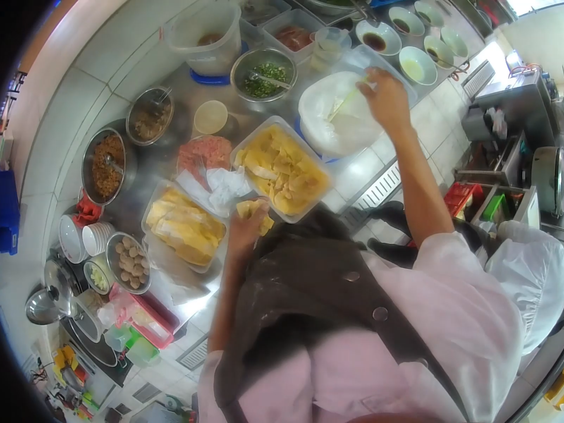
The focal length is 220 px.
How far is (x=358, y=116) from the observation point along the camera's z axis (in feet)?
1.390

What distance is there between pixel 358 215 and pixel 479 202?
1026mm

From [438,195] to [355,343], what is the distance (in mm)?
305

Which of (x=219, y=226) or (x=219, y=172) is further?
(x=219, y=226)

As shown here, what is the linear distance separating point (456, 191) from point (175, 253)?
1.868 m

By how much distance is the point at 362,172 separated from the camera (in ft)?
5.011

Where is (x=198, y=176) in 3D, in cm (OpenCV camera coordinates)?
(-21.8, -9.0, 52.6)

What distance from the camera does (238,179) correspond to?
0.454 meters

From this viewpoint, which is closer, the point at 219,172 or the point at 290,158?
the point at 219,172

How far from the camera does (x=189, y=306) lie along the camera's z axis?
65.9cm

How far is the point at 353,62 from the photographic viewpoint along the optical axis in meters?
0.523

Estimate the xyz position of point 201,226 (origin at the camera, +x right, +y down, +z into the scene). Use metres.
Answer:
(-0.216, 0.038, 0.551)

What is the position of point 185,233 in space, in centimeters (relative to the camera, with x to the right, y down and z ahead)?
(-26.1, 5.8, 54.2)

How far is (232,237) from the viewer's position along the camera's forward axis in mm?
415

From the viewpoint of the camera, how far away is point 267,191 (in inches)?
21.93

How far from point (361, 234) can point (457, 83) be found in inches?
77.18

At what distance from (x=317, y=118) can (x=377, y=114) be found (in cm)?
11.6

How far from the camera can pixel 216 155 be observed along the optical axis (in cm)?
49.1

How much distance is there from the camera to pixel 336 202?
56.47 inches

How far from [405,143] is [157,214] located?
2.027 ft
